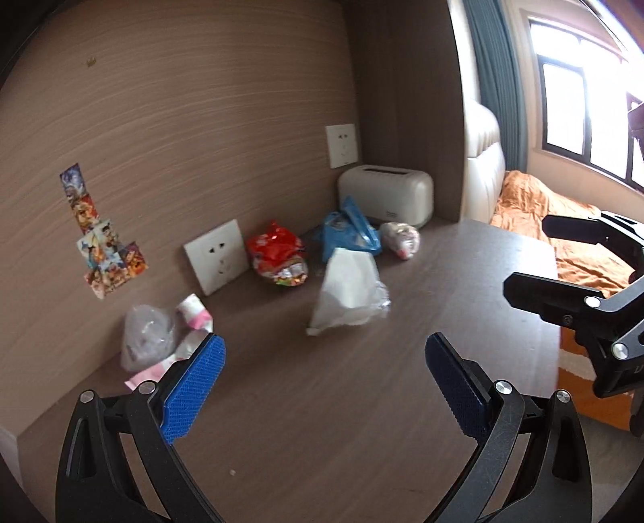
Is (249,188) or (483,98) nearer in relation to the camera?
(249,188)

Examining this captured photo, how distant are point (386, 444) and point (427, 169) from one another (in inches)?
17.57

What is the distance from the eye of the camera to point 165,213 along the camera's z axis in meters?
0.254

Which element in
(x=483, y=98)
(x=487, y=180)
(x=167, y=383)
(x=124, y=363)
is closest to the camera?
(x=167, y=383)

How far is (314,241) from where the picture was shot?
42.1 cm

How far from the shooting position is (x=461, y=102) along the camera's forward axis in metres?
0.299

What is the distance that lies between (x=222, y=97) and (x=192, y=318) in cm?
28.1

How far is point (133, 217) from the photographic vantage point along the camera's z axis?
22.3cm

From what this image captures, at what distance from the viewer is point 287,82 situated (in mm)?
305

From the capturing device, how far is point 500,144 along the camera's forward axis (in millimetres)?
1492

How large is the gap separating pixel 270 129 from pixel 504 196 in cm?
145.0

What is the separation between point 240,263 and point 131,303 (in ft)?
0.562

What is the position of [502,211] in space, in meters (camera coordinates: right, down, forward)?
(0.939, -0.303, 1.019)

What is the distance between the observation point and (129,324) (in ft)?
0.715

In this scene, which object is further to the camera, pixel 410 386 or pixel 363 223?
pixel 363 223

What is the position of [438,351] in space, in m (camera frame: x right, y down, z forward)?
(0.049, 0.034, 0.092)

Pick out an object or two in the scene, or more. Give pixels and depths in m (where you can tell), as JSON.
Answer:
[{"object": "red snack wrapper", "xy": [277, 256], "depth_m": 0.319}, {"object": "blue wrapper", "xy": [350, 233], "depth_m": 0.322}, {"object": "white crumpled bag", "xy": [348, 293], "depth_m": 0.210}, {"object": "small crumpled wrapper", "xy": [400, 239], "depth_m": 0.331}, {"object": "pink-and-clear wrapper", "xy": [190, 345]}]

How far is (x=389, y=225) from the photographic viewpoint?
0.350 meters
